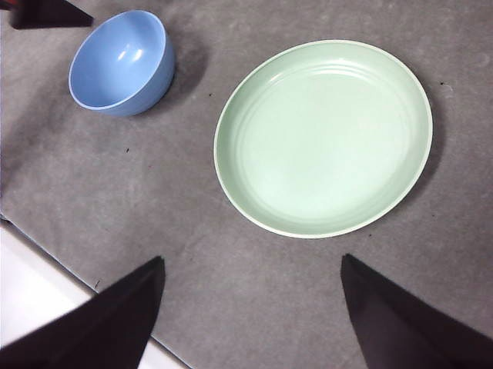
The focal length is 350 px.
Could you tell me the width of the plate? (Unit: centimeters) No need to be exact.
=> 20
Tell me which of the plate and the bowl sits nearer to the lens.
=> plate
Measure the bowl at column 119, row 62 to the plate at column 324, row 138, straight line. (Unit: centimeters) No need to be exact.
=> 30
